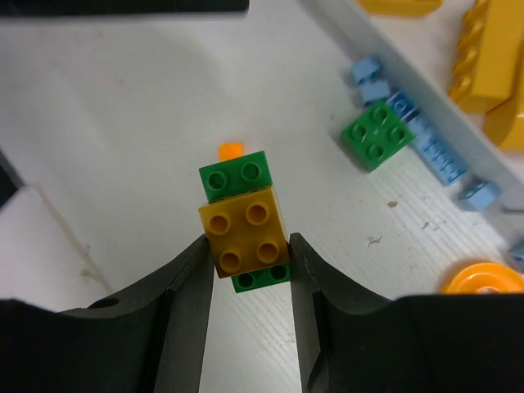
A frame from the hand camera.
To put the yellow curved lego at [488, 44] at the green block at [377, 134], which way in the frame must it move? Choose up or down.
A) down
B) up
A) down
Relative to the yellow curved lego at [488, 44], tell me if the green block at [377, 134] is right or left in the image.
A) right
B) left
B) left
On the screen, to get to the yellow curved lego at [488, 44], which vertical direction does the green brick at [248, 282] need to take?
A) down
B) up
B) up
